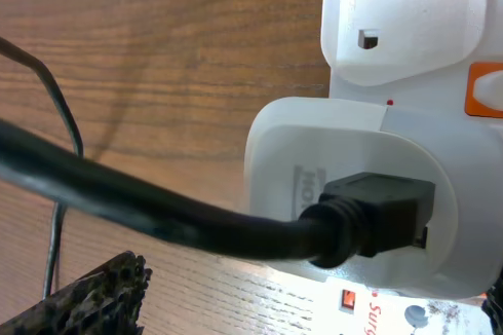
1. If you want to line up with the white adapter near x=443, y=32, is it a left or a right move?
right
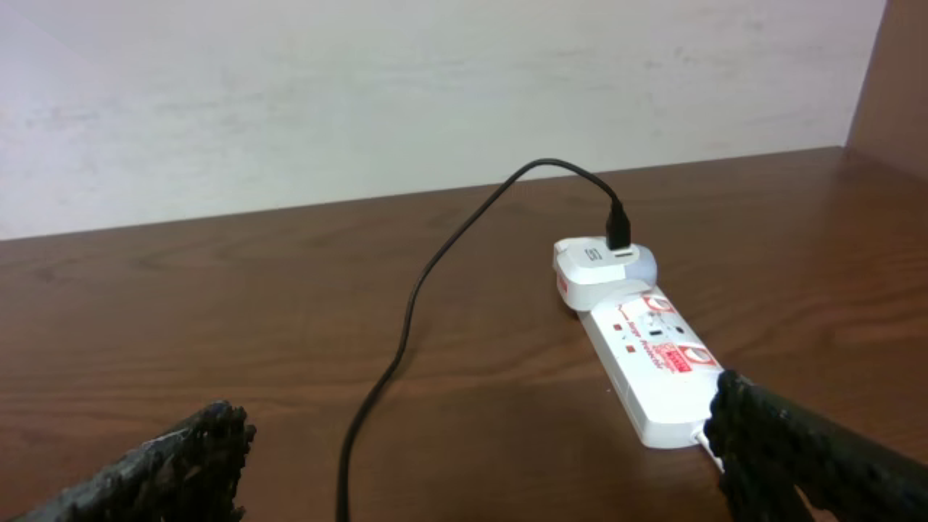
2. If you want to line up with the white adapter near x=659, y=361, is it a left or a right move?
right
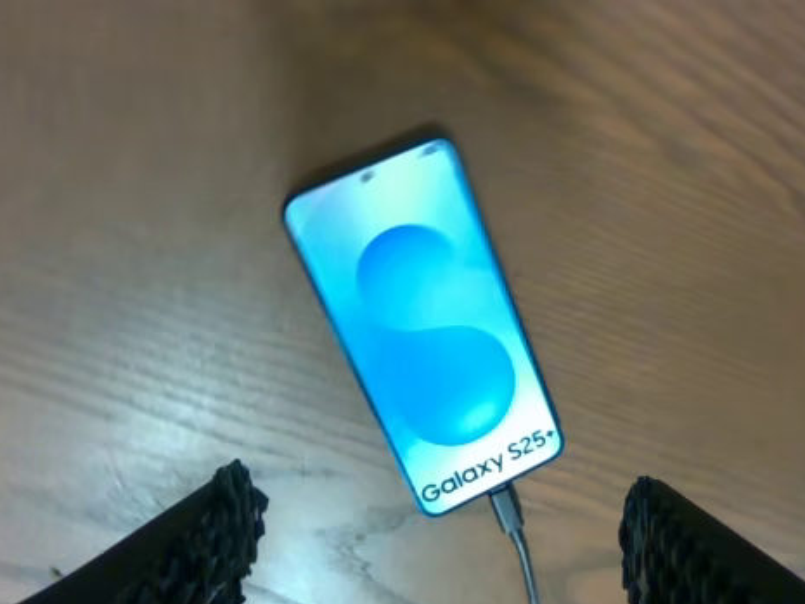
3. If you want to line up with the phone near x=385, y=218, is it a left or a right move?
left
